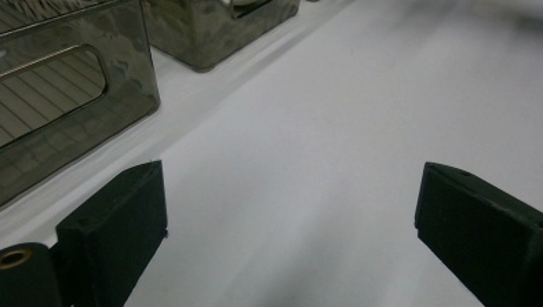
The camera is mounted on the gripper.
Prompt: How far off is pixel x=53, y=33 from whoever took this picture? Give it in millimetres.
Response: Approximately 128 mm

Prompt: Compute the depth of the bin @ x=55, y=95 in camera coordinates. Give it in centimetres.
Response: Approximately 20.1 cm

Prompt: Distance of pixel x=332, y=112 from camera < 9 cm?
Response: No

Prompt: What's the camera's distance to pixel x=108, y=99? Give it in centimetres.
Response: Approximately 16.8 cm

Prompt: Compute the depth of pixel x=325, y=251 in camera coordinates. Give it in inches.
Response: Approximately 6.1 in

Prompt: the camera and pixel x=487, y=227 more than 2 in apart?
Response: Yes

